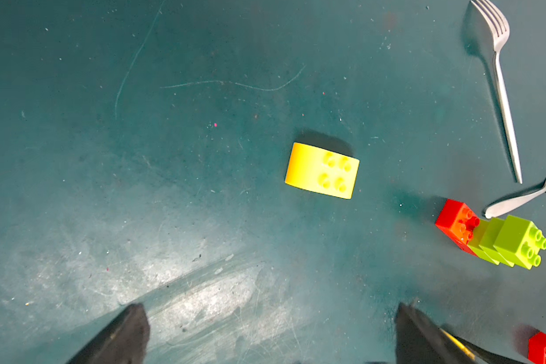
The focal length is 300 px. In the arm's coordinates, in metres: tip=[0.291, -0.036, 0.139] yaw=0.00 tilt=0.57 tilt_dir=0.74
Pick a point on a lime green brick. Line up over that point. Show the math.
Lime green brick: pixel (520, 241)
Going straight down, the gripper lands at: (197, 215)
Offset right in the image ≈ 0.260 m
Offset up in the image ≈ -0.034 m
Image right, in the arm's axes = (cos(yaw), sin(yaw)) = (cos(0.00), sin(0.00)) = (1.000, 0.000)
Image up, in the arm's axes = (-sin(yaw), cos(yaw)) = (0.000, 1.000)
Move = offset right × image right + offset up × image up = 0.260 × (1.000, 0.000) + (-0.034) × (0.000, 1.000) = (0.260, -0.034) m
Target = tip + move = (0.291, -0.036) + (0.260, -0.034) = (0.551, -0.070) m
Distance to move = √(0.260² + (-0.034)²) = 0.262 m
Lined up to begin with (within 0.02 m)? 0.262 ≥ 0.02, so no
